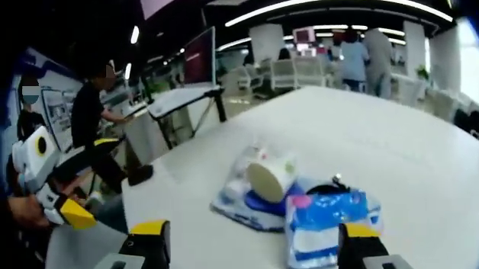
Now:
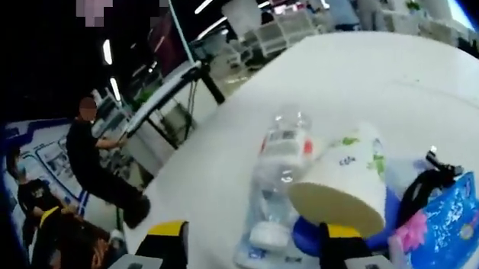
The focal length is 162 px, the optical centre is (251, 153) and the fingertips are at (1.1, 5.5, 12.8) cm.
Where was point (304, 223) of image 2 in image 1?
[253, 192]
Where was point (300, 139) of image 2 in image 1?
[261, 153]
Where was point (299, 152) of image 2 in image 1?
[258, 158]
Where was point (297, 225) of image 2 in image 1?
[249, 192]
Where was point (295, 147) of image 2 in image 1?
[257, 155]
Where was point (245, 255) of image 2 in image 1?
[218, 202]
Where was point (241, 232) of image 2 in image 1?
[217, 193]
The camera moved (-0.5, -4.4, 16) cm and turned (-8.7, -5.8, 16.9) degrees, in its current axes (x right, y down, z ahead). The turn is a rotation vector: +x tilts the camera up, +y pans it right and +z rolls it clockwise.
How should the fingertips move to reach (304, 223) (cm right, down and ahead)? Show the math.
Match in image 1: (253, 192)
Lens distortion: too large to triangulate
Depth: about 13.4 cm
Right of the camera: about 4.9 cm
Down from the camera: about 6.5 cm
From the fingertips = (right, down, depth) - fingertips = (4.9, 6.5, 13.4) - (1.1, 5.5, 12.8) = (3.8, 1.0, 0.6) cm
Between the fingers? maybe
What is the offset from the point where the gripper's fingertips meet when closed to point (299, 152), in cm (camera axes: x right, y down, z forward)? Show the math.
Match in image 1: (258, 158)
Lens distortion: too large to triangulate
Depth: about 14.0 cm
Right of the camera = (x - centre x) * depth / focal length = (299 - 251) * 14.0 / 162 = 4.1 cm
Down from the camera = (y - centre y) * depth / focal length = (152 - 153) * 14.0 / 162 = -0.1 cm
From the fingertips = (right, down, depth) - fingertips = (4.1, -0.1, 14.0) - (1.1, 5.5, 12.8) = (3.0, -5.6, 1.2) cm
Between the fingers? no
